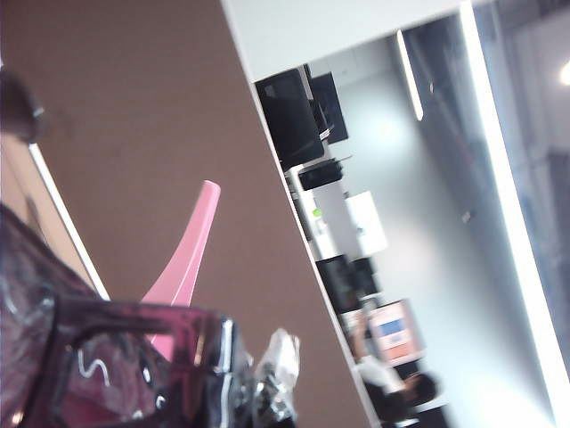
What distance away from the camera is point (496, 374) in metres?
4.013

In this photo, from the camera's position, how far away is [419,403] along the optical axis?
2.757 m

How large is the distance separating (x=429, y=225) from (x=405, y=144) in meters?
0.901

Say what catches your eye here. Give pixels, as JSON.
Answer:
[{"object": "purplish cup", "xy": [81, 366]}]

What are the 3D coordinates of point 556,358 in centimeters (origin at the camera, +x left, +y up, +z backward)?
(-249.5, -137.0, -380.2)

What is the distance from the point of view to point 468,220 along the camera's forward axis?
421.2 centimetres

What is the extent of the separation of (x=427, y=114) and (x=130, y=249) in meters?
4.215

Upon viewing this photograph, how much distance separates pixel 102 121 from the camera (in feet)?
1.904

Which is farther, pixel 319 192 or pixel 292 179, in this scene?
pixel 319 192

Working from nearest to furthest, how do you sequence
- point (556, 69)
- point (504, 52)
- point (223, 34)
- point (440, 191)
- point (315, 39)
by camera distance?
point (223, 34) < point (315, 39) < point (556, 69) < point (504, 52) < point (440, 191)

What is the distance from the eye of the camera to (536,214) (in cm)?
377.0

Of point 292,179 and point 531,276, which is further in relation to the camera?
point 531,276

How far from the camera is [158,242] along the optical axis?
62.1cm

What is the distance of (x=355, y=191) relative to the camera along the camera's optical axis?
4.366 metres

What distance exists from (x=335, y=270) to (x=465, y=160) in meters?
1.980

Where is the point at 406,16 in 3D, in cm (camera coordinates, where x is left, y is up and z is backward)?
(-59.3, 99.8, -207.4)

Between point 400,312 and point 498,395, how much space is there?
1.557m

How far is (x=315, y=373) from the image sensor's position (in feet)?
2.116
